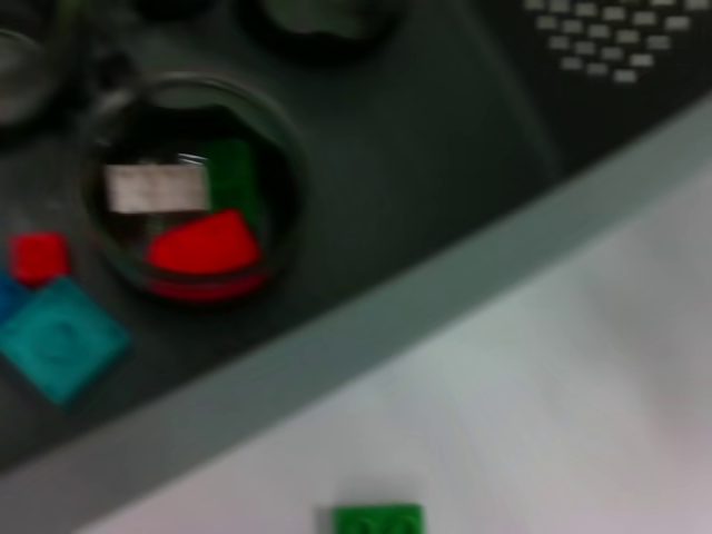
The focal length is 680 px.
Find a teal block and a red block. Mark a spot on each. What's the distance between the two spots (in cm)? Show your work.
Teal block: pixel (62, 339), depth ~ 22.9 cm
Red block: pixel (39, 257), depth ~ 23.4 cm
Gap in the image plane ~ 3.0 cm
Depth gap = 23.4 - 22.9 = 0.5 cm
Distance = sqrt(gap in the image plane**2 + depth gap**2) = sqrt(3.0**2 + 0.5**2) = 3.0 cm
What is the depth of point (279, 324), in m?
0.252
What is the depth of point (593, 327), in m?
0.279
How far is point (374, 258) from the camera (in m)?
0.266
